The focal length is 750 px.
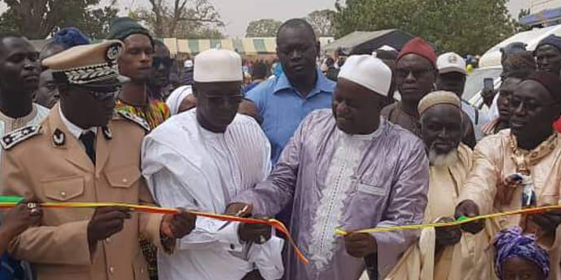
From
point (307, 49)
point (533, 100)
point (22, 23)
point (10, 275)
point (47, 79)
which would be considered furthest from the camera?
point (22, 23)

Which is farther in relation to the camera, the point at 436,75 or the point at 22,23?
the point at 22,23

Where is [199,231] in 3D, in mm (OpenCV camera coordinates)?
(-382, 430, 3518)

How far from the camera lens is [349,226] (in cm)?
374

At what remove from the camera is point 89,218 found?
3.38 meters

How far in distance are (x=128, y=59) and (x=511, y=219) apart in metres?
2.44

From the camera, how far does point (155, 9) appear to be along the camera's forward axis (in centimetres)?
4827

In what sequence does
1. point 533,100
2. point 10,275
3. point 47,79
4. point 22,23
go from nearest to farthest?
point 10,275 < point 533,100 < point 47,79 < point 22,23

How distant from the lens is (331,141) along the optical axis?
3.94 m

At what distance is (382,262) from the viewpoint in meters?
3.57

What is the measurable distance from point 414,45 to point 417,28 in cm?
2774

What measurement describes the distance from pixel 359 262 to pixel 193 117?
1127 millimetres

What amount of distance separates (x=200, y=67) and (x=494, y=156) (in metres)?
1.67

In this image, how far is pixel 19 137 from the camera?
3379 millimetres

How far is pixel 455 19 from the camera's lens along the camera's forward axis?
106ft

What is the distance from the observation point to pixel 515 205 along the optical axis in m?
3.94

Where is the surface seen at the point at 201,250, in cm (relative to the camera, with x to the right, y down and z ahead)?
(-39, 54, 364)

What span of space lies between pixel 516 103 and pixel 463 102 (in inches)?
74.2

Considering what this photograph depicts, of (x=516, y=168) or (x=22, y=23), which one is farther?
(x=22, y=23)

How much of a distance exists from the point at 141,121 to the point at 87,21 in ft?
104

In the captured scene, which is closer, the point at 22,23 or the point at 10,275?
the point at 10,275

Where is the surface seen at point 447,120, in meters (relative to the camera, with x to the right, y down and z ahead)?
(0.89, -0.10, 4.05)

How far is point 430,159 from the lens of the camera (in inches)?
162
